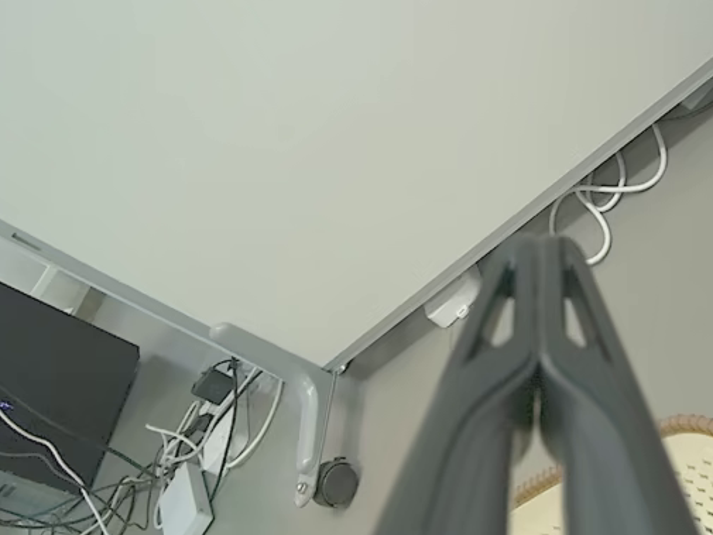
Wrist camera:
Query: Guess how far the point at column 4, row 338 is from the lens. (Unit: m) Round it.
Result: Roughly 2.23 m.
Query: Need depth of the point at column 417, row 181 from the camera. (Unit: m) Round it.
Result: Roughly 0.85 m.
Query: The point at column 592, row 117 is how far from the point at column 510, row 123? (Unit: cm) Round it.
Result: Roughly 10 cm.
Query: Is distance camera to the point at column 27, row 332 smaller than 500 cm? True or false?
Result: True.
